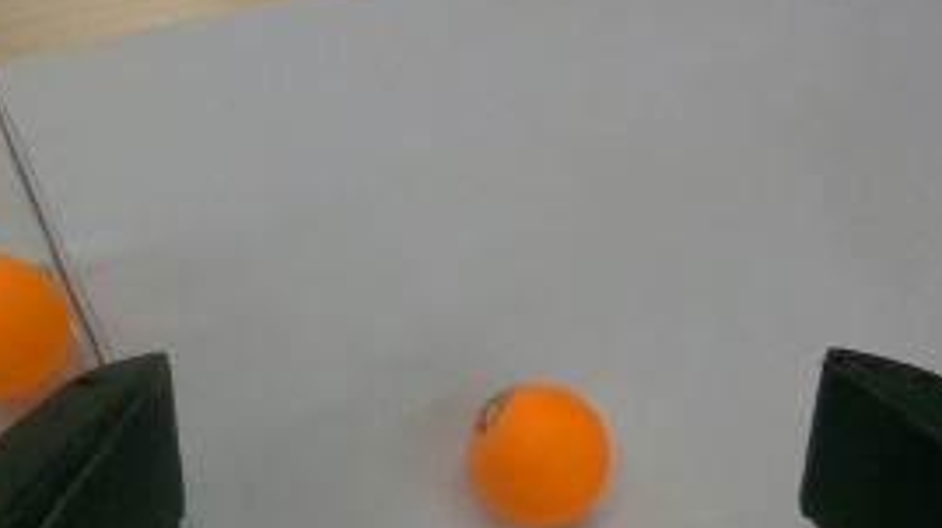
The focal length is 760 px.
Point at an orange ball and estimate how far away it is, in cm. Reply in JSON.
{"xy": [537, 452], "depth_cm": 19.8}
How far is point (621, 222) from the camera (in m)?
0.300
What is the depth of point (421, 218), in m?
0.286
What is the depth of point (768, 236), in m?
0.307
